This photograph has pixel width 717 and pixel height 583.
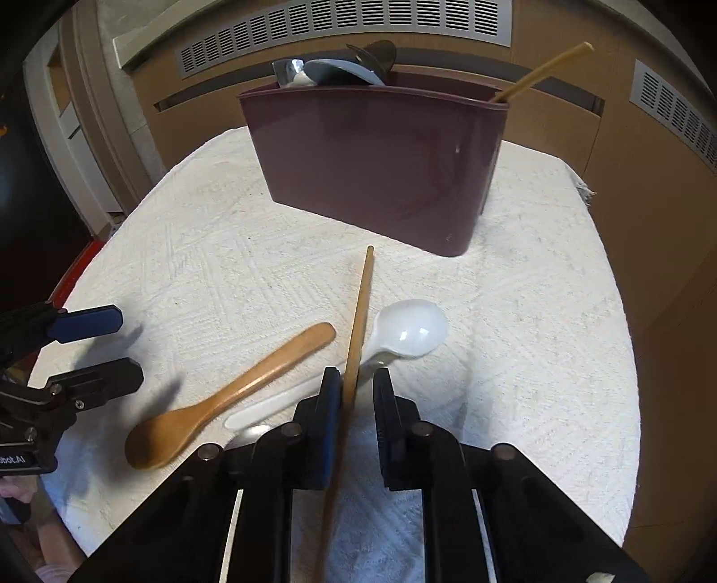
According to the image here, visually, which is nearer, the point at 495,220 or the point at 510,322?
the point at 510,322

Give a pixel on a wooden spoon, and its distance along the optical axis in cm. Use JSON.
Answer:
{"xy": [251, 386], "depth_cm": 12.8}

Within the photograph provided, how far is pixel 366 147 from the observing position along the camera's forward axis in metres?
0.140

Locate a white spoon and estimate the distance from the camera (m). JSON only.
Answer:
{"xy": [412, 330], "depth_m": 0.132}

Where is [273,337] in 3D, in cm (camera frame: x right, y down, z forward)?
(-4.7, 1.8, 15.0)

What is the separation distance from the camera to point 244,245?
198 mm

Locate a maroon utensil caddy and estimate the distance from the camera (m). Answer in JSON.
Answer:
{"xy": [372, 157], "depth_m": 0.143}

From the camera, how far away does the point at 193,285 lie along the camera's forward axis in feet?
0.588

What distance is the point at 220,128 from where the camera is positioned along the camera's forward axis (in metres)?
0.436

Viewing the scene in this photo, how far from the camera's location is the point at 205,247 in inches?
7.99

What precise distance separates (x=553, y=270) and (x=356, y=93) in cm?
17.3

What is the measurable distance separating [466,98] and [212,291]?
19.1cm

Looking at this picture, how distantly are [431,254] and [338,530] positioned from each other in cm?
16.8

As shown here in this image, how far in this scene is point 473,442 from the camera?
0.108m

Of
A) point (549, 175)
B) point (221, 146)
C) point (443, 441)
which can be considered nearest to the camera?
point (443, 441)

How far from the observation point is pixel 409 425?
0.082 metres

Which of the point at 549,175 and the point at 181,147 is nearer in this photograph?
the point at 549,175

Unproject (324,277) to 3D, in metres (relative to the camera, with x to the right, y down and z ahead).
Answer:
(-0.020, -0.017, 0.173)

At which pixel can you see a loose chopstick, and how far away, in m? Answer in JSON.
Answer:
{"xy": [363, 296], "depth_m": 0.159}

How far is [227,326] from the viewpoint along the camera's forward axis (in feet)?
0.514

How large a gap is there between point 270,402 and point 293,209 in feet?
0.520
